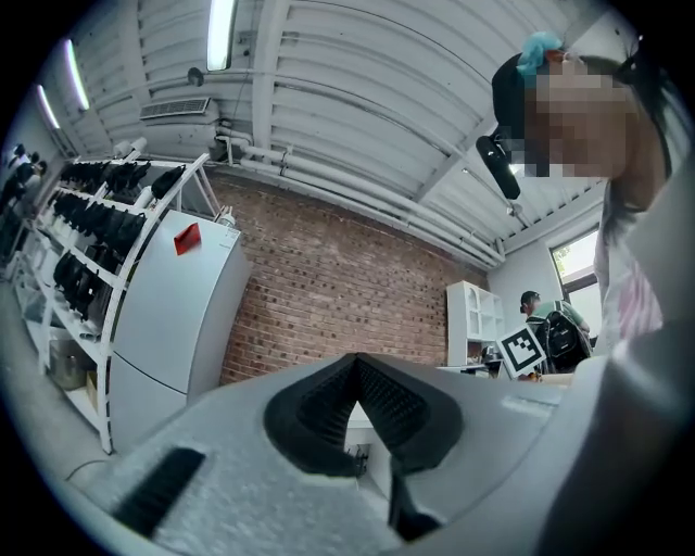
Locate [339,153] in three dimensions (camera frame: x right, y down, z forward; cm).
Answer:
(-14.8, -136.9, 159.3)

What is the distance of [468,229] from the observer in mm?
2267

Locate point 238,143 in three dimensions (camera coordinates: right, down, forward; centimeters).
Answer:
(-113.7, -131.6, 117.7)

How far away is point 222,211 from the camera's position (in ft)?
4.132

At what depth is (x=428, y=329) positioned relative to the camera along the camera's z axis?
1.708m

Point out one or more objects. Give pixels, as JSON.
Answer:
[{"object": "ribbed ceiling", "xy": [357, 98]}]

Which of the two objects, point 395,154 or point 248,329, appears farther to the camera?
point 395,154

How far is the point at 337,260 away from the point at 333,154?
1.219 m

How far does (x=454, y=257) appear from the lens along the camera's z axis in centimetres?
232.8

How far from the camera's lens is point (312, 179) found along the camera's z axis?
151.8 cm

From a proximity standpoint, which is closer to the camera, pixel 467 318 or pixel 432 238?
pixel 467 318

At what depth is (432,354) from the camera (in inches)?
63.69

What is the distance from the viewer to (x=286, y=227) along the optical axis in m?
1.539

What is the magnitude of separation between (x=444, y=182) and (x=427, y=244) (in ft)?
2.898

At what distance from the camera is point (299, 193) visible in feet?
5.704

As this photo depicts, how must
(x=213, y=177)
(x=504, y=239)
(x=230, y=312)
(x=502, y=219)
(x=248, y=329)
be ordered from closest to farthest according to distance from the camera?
1. (x=230, y=312)
2. (x=248, y=329)
3. (x=213, y=177)
4. (x=502, y=219)
5. (x=504, y=239)

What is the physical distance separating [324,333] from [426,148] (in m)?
2.063

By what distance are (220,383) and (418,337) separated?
185.4 centimetres
